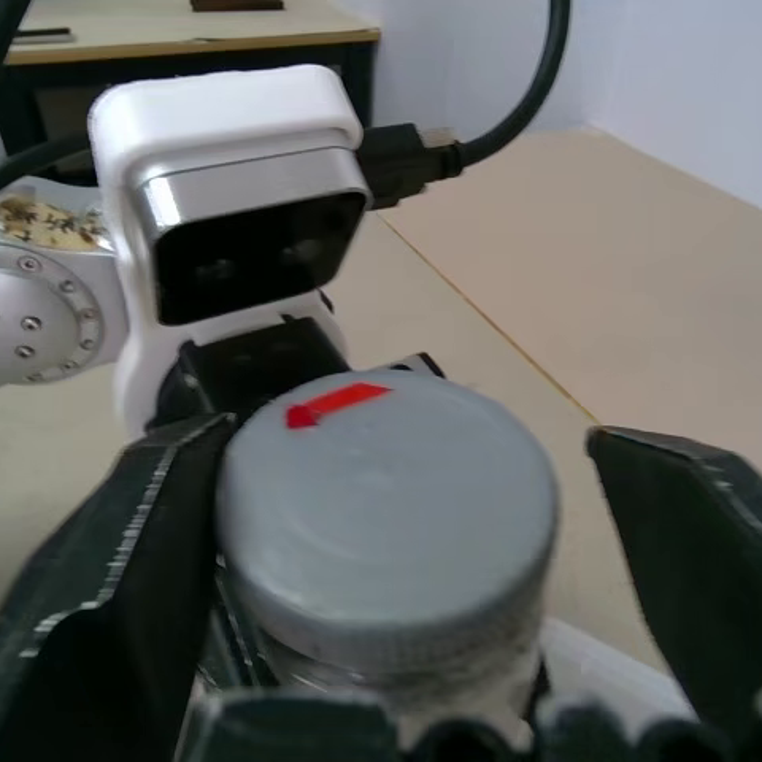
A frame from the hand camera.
Input: open gripper how much for the lid? Tell me briefly.
Output: About 1.8 inches, judging by the image.
